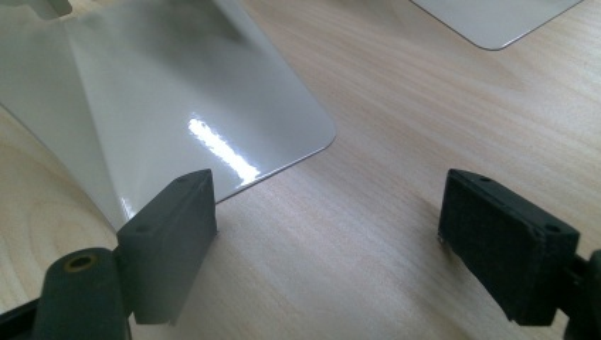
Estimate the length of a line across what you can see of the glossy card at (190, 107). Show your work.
True span: about 12.0 cm
Edge pixels: (23, 123), (313, 96)
Span in the image = sqrt((313 - 23)^2 + (123 - 96)^2) = 291 px
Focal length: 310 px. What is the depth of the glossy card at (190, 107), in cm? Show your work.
Depth = focal length * true span / span in the image = 310 * 12.0 / 291 = 12.8 cm
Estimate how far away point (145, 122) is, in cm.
12.6
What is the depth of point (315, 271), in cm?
9.7
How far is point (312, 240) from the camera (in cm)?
10.2
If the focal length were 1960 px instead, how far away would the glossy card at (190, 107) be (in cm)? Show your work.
Depth = focal length * true span / span in the image = 1960 * 12.0 / 291 = 80.8 cm
